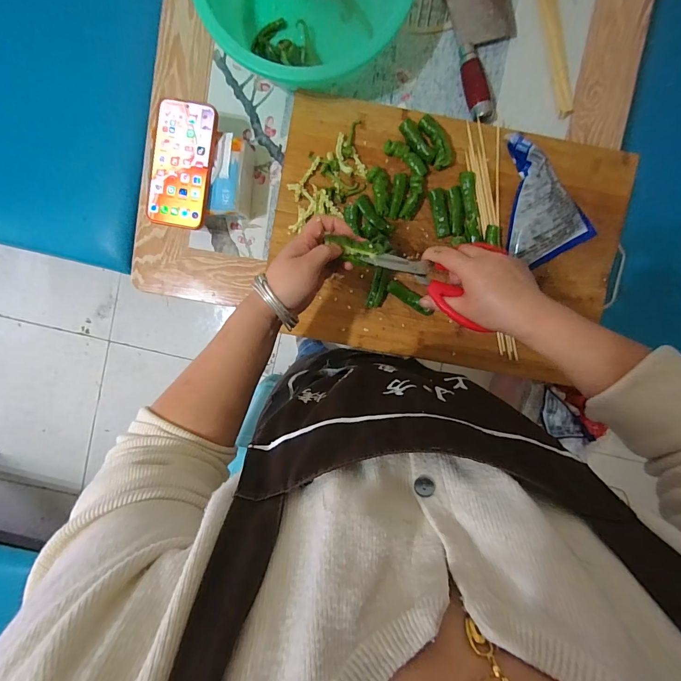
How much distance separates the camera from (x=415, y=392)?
0.29 metres

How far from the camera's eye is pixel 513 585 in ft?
0.55

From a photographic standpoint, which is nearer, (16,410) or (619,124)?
(619,124)

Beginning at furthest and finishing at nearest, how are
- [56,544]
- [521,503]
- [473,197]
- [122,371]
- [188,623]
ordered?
1. [122,371]
2. [473,197]
3. [56,544]
4. [521,503]
5. [188,623]

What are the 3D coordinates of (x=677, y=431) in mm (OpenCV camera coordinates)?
(267, 72, 284)

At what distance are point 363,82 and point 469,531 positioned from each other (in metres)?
0.59

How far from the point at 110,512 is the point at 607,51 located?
82.4cm

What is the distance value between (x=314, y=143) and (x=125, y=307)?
1082mm

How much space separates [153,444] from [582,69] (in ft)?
2.46

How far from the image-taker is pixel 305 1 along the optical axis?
20.19 inches

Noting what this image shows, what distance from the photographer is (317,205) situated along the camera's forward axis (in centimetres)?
50.8

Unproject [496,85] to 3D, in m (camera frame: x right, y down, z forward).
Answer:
(0.232, -0.379, 0.534)

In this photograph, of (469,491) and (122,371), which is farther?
(122,371)

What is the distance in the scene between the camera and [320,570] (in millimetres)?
158

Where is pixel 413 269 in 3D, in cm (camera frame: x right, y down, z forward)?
(8.0, -7.8, 38.9)

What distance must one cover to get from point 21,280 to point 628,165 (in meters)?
1.67

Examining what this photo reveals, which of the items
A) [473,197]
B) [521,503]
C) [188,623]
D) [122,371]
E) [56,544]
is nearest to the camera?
[188,623]

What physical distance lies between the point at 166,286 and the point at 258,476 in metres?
0.44

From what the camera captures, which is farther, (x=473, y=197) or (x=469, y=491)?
(x=473, y=197)

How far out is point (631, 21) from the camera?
52.8 cm

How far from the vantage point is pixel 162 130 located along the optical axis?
477 mm

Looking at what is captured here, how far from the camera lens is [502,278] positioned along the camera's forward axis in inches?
13.19

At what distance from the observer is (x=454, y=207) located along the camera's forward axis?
0.50m
